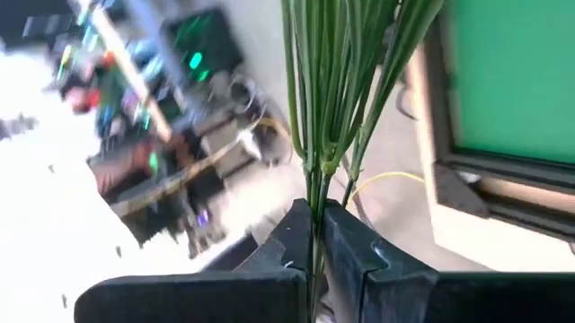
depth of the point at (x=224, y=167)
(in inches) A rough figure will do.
129 in.
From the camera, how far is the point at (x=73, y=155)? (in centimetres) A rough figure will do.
269 cm.
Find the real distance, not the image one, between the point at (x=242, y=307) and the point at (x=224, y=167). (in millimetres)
3317 mm.
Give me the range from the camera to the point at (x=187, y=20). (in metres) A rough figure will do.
2.23 m.
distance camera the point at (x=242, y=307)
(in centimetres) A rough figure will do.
4 cm.
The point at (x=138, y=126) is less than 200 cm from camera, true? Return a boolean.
False
